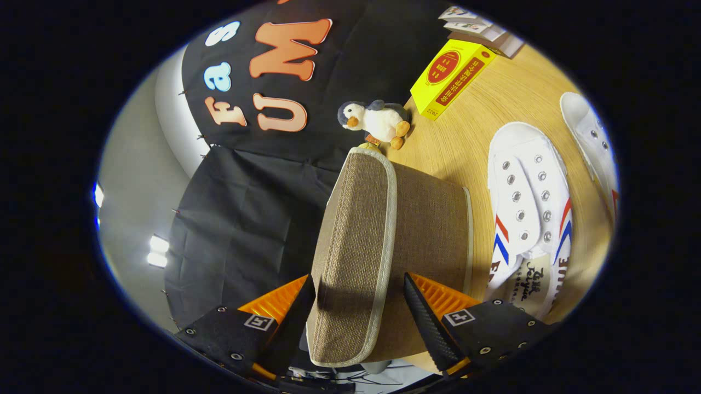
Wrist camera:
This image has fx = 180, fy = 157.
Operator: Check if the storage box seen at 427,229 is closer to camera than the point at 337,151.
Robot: Yep.
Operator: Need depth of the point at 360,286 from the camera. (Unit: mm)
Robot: 119 millimetres.
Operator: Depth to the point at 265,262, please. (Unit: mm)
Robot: 959 millimetres.
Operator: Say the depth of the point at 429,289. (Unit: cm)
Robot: 10.7 centimetres.
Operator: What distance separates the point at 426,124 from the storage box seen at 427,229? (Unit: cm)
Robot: 34.6 centimetres.
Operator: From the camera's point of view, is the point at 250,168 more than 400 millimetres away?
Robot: Yep.
